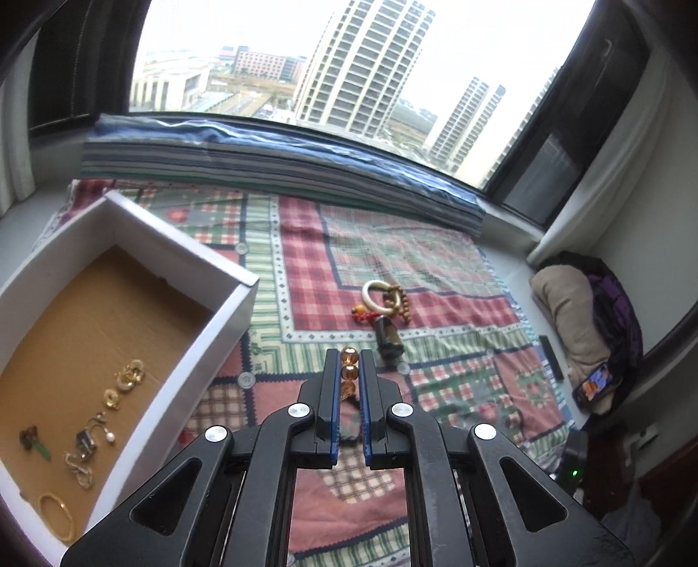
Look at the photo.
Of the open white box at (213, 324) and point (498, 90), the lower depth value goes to the open white box at (213, 324).
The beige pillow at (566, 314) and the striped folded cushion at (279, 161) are 0.981 m apart.
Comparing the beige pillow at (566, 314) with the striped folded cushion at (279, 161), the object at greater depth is the beige pillow.
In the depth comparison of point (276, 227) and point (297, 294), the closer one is point (297, 294).
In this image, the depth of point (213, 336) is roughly 0.242 m.
